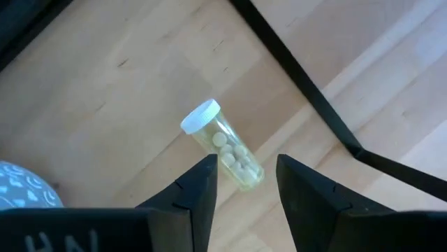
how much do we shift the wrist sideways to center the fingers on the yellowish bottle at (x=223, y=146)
left by 0.5 in
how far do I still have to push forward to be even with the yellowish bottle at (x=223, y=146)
1.5 in
